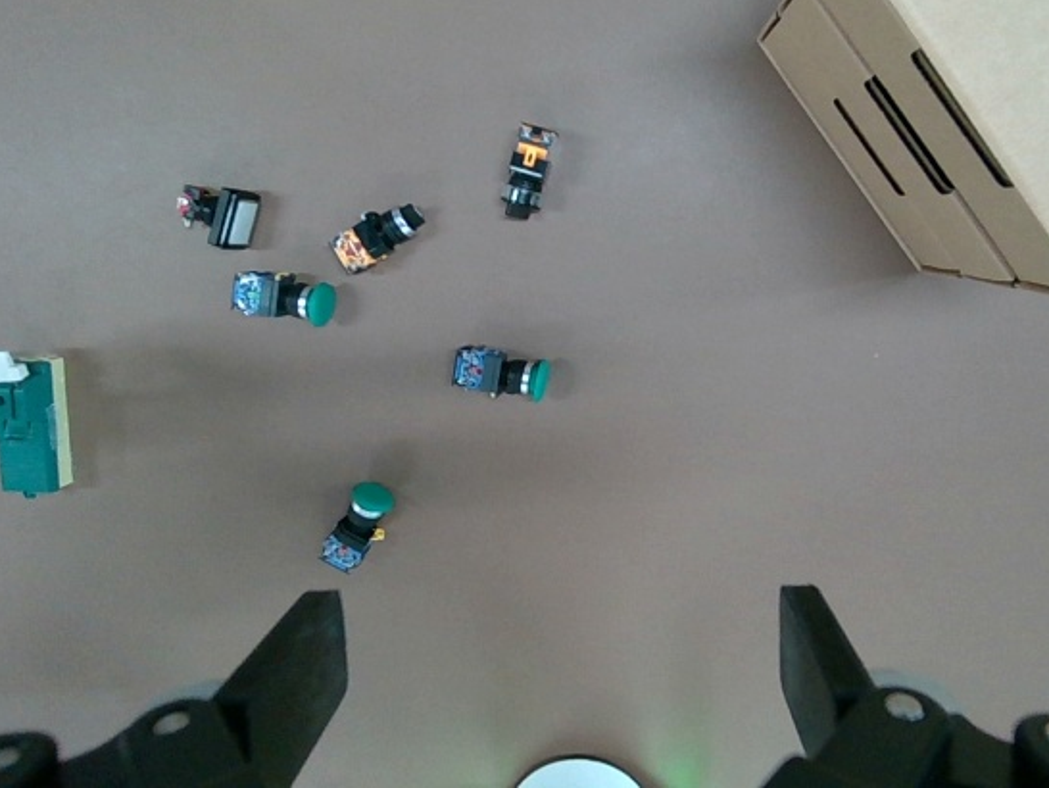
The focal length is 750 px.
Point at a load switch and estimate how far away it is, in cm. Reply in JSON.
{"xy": [31, 423], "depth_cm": 64.6}
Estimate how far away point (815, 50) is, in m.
0.52
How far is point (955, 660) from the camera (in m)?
0.70
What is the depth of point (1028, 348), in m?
0.65
